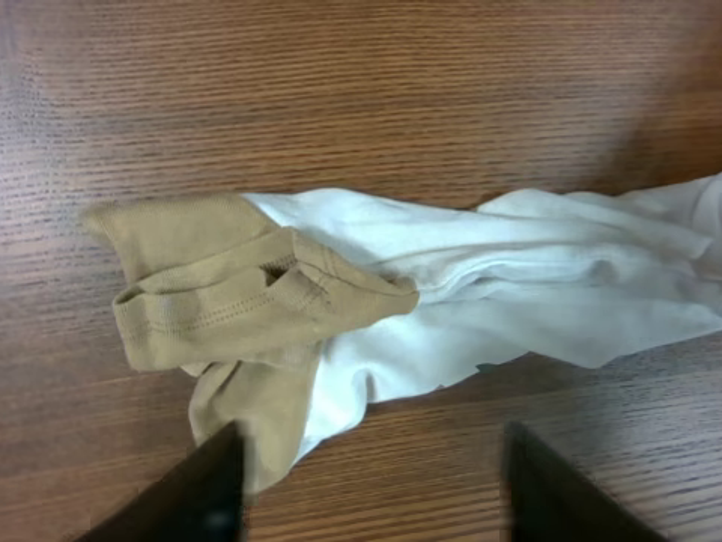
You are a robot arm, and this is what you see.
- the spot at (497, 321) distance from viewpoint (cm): 21.9
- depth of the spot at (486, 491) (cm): 23.2
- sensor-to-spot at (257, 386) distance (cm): 20.2
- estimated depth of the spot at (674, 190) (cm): 21.9
